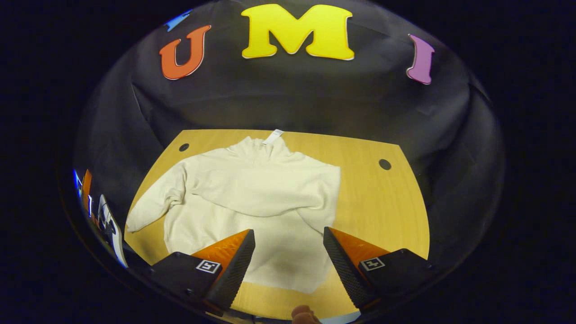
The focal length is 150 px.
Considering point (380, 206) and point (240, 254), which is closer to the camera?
point (240, 254)

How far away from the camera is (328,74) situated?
377 mm

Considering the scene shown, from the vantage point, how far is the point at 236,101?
49.2 cm

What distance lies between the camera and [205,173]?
1.394 ft

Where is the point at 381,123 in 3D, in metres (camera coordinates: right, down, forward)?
(0.395, -0.202, 0.497)

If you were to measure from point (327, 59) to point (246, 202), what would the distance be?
0.548 m

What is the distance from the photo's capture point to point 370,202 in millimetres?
359

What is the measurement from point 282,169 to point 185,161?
0.398 m

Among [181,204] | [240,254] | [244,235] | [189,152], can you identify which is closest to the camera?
[240,254]

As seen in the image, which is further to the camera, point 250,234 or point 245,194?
point 245,194

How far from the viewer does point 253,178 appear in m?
0.414

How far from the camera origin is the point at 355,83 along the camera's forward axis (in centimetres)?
38.6

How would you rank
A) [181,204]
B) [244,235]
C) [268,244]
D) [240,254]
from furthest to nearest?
[181,204] > [268,244] > [244,235] > [240,254]

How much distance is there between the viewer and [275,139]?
0.555m

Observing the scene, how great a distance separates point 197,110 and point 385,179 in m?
0.840

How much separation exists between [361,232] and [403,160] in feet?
1.382

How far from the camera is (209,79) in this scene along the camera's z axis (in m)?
0.397

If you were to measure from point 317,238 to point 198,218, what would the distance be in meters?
0.311

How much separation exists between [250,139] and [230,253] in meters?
0.511

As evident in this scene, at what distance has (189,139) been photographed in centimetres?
60.8

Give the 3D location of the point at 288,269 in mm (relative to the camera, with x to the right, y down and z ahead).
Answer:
(0, 256, 235)

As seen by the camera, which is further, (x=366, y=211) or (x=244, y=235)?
(x=366, y=211)

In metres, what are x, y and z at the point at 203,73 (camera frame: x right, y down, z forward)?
(-0.328, -0.401, 0.371)
